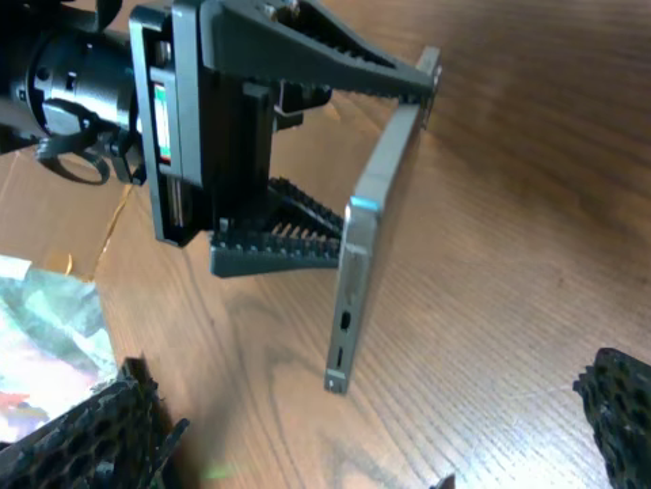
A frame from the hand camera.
Which is the closer of the two, point (258, 315) or point (82, 208)? Answer: point (258, 315)
which one is more distant point (168, 390) or point (486, 385) Answer: point (168, 390)
Check: point (412, 309) nearer than 20 inches to camera? True or false? Answer: True.
Checking: how far is point (629, 234) from my camera right now in inches? Leave out the unit. Answer: 8.1
Guess how far point (525, 443) is from the lens. (Unit: inches) Leave out the unit. Answer: 8.6
